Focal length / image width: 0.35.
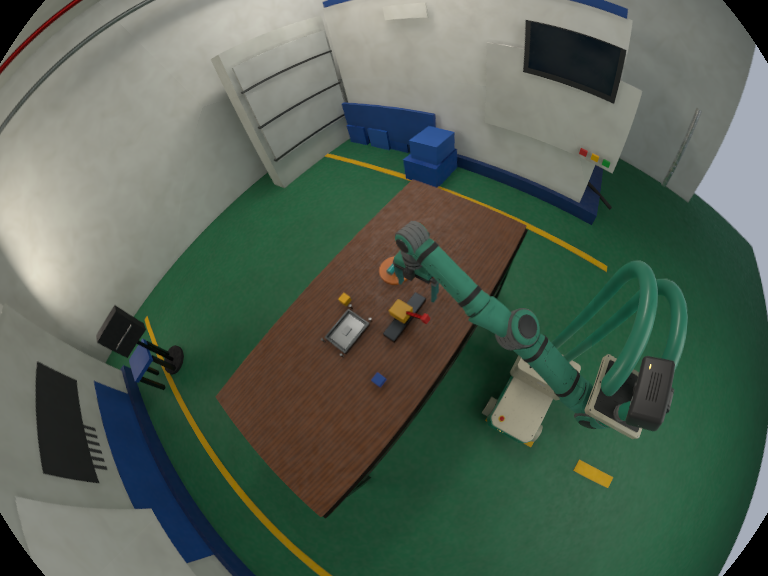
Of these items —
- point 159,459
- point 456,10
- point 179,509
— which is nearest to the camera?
point 179,509

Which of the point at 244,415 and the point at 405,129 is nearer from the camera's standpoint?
the point at 244,415

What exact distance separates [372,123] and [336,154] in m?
0.78

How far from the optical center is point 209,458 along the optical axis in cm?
182.0

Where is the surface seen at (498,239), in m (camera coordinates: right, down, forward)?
(0.693, -0.294, 1.505)

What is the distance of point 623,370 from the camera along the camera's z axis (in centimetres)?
47.0

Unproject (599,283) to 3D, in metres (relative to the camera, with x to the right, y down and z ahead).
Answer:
(2.158, -0.045, 2.080)

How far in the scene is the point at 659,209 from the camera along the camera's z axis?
237.0 cm

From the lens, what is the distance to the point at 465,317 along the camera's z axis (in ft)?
4.26

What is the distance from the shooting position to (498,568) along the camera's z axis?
3.506 ft

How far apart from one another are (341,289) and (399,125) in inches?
111.19

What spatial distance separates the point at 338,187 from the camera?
3.36 m

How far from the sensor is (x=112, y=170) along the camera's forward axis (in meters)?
1.89

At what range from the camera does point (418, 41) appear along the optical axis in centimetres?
204.7

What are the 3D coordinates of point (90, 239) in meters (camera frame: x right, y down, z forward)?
(-3.897, -0.644, 1.964)

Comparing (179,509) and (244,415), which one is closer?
(244,415)

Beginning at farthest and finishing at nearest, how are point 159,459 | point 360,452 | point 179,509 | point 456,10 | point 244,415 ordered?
point 159,459 → point 456,10 → point 179,509 → point 244,415 → point 360,452

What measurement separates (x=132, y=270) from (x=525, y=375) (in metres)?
4.87

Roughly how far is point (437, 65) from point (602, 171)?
8.778ft

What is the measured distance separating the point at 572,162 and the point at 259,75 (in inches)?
146.18

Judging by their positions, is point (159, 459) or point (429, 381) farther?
point (159, 459)

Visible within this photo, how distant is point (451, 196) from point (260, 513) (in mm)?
2971

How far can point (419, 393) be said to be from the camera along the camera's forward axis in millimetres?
1151
